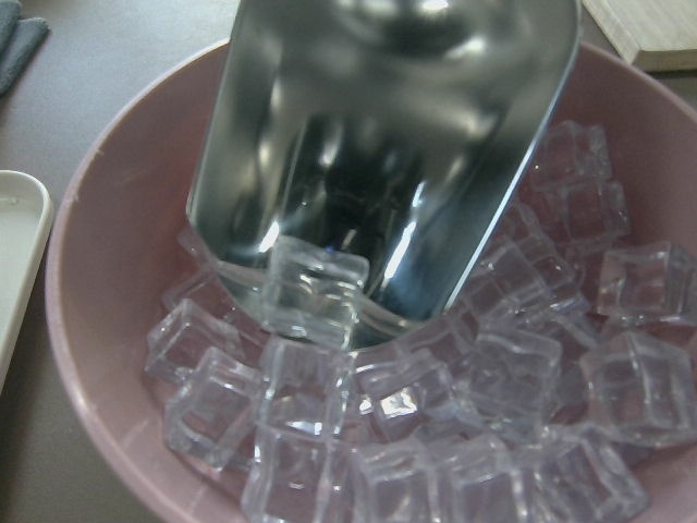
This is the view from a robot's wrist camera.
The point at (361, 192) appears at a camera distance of 17.0 cm.
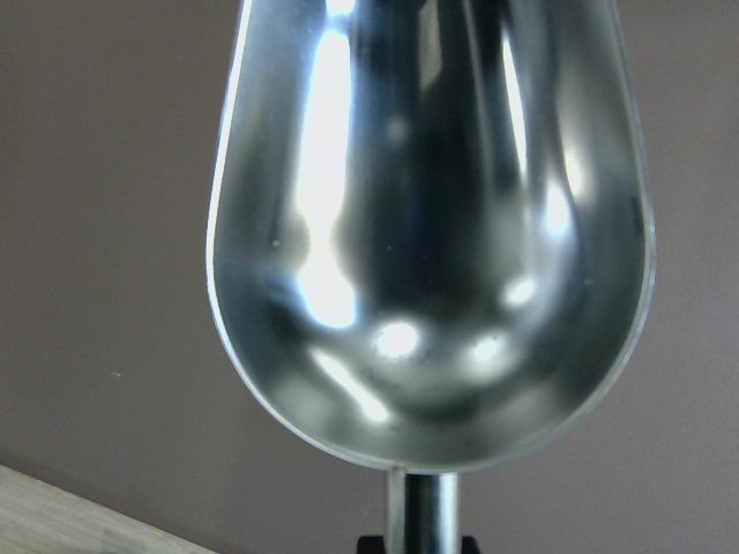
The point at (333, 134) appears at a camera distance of 14.7 cm.
